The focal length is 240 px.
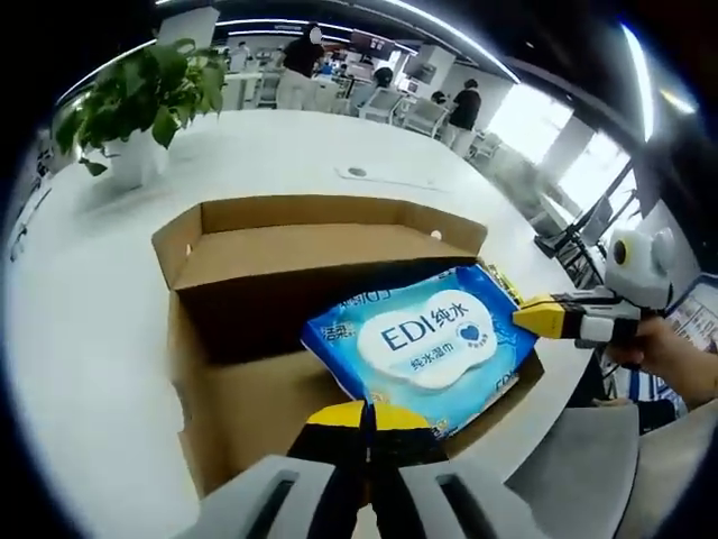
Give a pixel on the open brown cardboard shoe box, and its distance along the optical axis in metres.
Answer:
(281, 253), 0.187 metres

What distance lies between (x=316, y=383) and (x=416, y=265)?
0.14 meters

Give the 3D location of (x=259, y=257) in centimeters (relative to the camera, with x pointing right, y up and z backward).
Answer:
(-8.9, 2.8, -17.3)

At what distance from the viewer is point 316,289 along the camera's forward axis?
0.18 m

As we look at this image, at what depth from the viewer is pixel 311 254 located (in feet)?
0.62

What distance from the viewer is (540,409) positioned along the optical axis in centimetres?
26.3

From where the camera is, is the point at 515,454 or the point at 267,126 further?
the point at 267,126

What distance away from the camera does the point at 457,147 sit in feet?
9.62

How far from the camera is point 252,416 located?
0.531 ft

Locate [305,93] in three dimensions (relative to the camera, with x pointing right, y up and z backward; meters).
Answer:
(-0.710, 2.178, -1.830)

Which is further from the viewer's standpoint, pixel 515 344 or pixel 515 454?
pixel 515 454

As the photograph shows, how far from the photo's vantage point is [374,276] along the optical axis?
0.651 feet

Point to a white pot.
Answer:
[137, 161]

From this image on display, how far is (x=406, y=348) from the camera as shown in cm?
14.3

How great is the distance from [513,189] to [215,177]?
15.832 ft

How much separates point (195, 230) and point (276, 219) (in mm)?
105

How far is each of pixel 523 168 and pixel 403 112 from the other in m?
2.64

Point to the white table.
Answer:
[101, 326]

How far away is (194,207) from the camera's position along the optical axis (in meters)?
0.19

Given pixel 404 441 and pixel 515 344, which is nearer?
pixel 404 441
